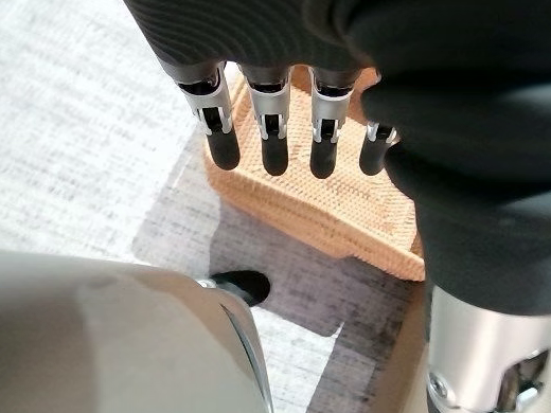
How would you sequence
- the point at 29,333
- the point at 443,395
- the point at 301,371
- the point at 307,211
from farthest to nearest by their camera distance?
the point at 301,371
the point at 307,211
the point at 29,333
the point at 443,395

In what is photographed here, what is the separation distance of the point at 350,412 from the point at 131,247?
1.677 feet

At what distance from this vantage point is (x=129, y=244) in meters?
0.59

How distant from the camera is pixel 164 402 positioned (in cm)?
14.3

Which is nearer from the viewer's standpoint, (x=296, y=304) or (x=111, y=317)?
(x=111, y=317)

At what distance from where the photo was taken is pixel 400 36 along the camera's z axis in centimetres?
5.4

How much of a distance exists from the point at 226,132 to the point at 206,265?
48.0 cm

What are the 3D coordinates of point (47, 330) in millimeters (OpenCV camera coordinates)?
(-83, 46, 123)

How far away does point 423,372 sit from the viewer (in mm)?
433

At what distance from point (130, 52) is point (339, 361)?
28.26 inches

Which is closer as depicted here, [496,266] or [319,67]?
[496,266]

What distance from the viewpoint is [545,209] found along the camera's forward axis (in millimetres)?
49

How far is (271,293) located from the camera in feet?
2.04

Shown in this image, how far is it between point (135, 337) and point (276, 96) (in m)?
0.13

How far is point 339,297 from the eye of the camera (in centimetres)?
65.7

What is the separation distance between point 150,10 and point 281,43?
3.0 cm

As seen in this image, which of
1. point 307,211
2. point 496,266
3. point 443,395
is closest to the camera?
point 496,266

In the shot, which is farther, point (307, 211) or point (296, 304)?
point (296, 304)

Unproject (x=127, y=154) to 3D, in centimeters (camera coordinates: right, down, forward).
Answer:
(-26.5, -9.2, 62.8)

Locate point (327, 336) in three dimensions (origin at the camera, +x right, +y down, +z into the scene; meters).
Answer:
(0.104, 0.257, 0.630)

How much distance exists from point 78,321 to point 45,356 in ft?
0.08

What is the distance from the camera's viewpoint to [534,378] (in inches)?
2.62

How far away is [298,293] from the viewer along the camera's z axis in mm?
636
